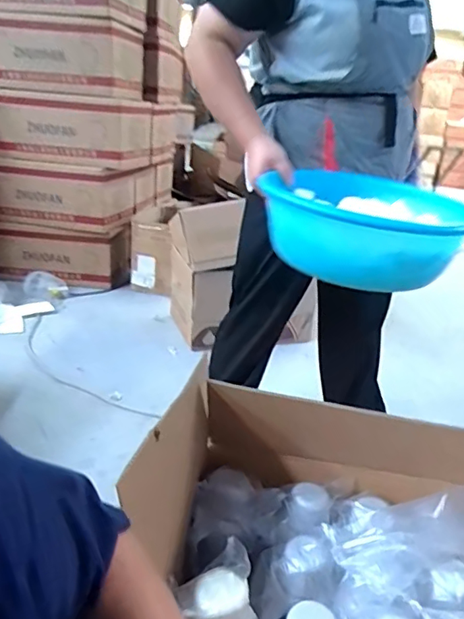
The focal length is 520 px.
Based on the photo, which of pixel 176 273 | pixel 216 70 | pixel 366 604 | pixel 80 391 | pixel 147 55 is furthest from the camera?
pixel 176 273

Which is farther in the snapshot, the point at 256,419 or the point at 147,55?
the point at 147,55

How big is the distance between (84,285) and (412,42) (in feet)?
5.746

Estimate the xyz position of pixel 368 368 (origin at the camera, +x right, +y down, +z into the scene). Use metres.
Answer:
(0.373, 0.161, 1.409)

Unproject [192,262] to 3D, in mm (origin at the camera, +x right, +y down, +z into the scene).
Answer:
(-140, -163, 1843)

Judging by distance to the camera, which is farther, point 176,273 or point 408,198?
point 176,273

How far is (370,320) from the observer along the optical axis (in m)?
1.324

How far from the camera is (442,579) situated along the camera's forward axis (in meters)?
0.824

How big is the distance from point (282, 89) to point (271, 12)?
13.1 cm

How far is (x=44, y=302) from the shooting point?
86.96 inches

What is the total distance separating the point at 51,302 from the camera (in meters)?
2.235

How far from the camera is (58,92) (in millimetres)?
2016

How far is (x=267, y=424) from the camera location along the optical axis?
959 mm

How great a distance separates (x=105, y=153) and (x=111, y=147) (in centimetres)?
4.2

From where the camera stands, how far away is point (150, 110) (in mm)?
2073

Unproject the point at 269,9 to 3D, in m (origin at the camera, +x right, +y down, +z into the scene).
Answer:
(0.069, -0.543, 0.976)

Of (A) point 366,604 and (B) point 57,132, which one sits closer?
(A) point 366,604

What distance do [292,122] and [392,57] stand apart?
0.209 metres

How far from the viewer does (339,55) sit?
3.118 feet

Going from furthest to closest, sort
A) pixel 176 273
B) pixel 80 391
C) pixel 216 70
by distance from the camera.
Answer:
pixel 176 273 → pixel 80 391 → pixel 216 70

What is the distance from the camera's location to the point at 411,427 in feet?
3.030

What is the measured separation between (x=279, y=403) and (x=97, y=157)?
152.6 centimetres

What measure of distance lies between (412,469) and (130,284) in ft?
5.457
